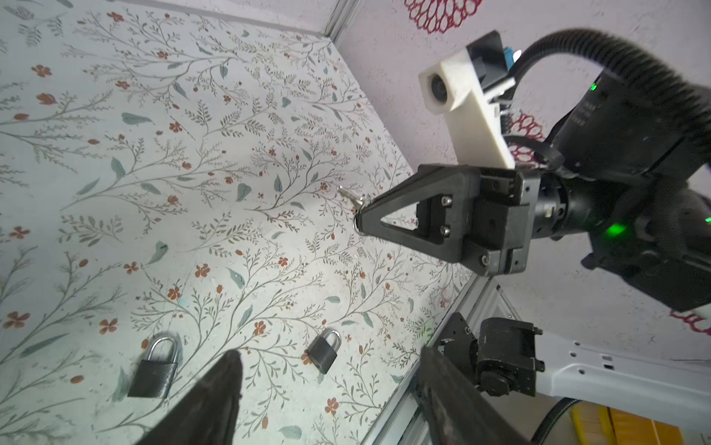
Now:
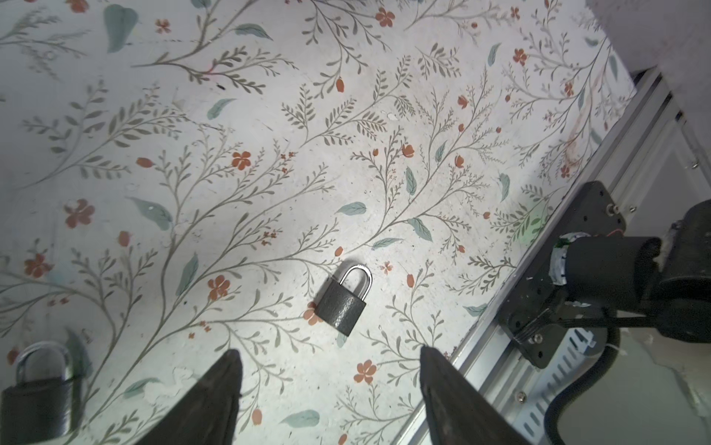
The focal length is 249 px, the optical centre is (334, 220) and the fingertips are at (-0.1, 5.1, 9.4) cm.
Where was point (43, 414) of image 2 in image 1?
[157, 379]
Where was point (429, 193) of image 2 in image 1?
[372, 299]
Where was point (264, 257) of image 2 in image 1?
[285, 316]
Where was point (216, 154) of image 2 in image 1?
[271, 255]
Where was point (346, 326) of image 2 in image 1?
[325, 368]
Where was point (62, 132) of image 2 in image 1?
[206, 230]
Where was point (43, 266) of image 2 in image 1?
[177, 294]
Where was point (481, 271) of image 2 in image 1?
[400, 353]
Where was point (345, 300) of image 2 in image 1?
[327, 350]
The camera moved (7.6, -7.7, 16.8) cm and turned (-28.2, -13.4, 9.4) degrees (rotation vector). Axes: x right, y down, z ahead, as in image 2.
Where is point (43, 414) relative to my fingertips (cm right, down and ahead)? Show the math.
Match in image 1: (157, 379)
Lens distortion: small
Corrected for the turn = (157, 379) rotated by (28.2, 13.4, -9.4) degrees = (265, 246)
Disparity in x = 265 - 43 = 222 px
Pixels from centre = 265 - 334 = -69 px
Depth = (focal length · move right - pixels from centre · move ahead) / disparity = (249 · 7.6 - (-69) · 16.8) / 222 = (1892.4 - (-1159.2)) / 222 = 3051.6 / 222 = 13.7 cm
Right of the camera ≈ -16.2 cm
Down from the camera ≈ 10.1 cm
From the fingertips = (right, down, depth) - fingertips = (-16.2, 10.1, 13.7) - (-0.1, 5.1, 9.4) = (-16.1, 5.0, 4.3) cm
Would the fingertips close on that exact spot? no
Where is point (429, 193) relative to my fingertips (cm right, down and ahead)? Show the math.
Match in image 1: (372, 299)
Lens distortion: small, but non-square pixels can throw off triangulation
Depth by eye ≈ 23.0 cm
Right of the camera = (x - centre x) · depth / focal length = (429 - 334) · 23.0 / 249 = 8.8 cm
Down from the camera = (y - centre y) · depth / focal length = (193 - 220) · 23.0 / 249 = -2.5 cm
From the fingertips = (right, down, depth) - fingertips = (8.8, -2.5, 23.0) - (-0.1, 5.1, 9.4) = (8.9, -7.6, 13.6) cm
Would the fingertips close on that exact spot? no
